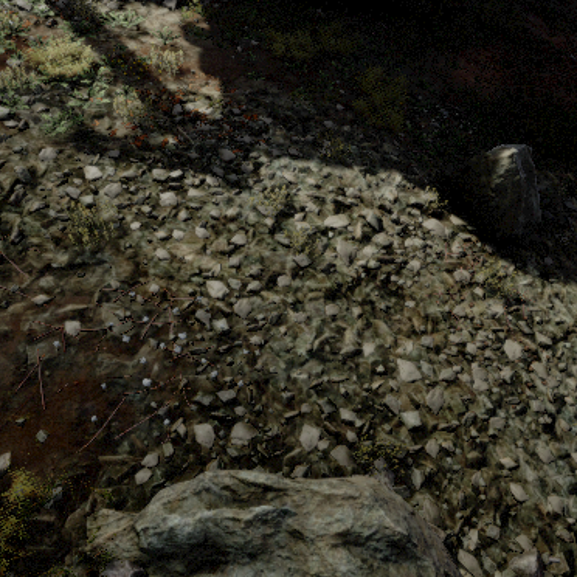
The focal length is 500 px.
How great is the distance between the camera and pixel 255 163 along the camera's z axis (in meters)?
5.57

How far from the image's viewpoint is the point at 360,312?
181 inches

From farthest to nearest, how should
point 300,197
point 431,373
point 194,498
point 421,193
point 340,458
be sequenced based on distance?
1. point 421,193
2. point 300,197
3. point 431,373
4. point 340,458
5. point 194,498

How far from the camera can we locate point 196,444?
3.60m

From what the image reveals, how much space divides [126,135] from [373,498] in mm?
4450

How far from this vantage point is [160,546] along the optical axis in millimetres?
2877

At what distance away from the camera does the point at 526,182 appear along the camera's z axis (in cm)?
549

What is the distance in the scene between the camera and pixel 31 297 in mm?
4116

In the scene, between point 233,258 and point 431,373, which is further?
point 233,258

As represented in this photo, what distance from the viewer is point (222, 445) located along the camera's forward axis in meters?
3.62

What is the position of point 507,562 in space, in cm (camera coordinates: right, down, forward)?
(167, 208, 349)

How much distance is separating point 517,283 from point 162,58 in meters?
4.95

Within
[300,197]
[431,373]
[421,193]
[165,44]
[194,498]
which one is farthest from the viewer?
[165,44]

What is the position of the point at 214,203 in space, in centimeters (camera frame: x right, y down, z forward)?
(-71, -81, 507)

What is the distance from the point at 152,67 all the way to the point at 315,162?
226 cm

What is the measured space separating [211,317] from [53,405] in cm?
136

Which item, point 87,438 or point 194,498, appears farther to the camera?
point 87,438

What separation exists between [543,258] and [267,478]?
14.7ft

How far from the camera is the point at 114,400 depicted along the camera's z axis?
3699mm

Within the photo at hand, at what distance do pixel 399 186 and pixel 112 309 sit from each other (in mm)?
3471

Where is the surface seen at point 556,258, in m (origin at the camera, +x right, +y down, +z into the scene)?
(3.17, -0.34, 5.71)

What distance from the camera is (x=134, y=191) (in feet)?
16.3

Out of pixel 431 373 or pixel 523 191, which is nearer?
pixel 431 373
